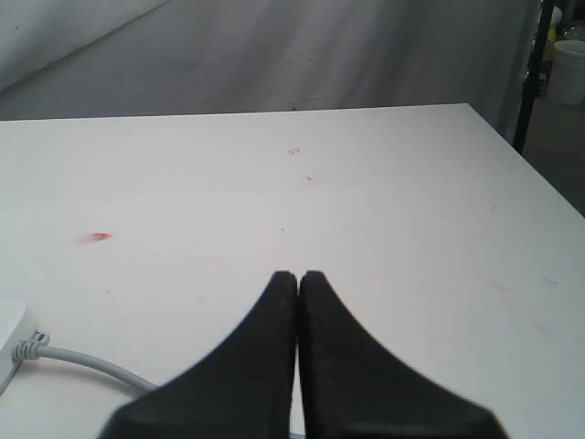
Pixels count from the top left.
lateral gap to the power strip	left by 7.1 inches
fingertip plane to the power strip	6.1 inches
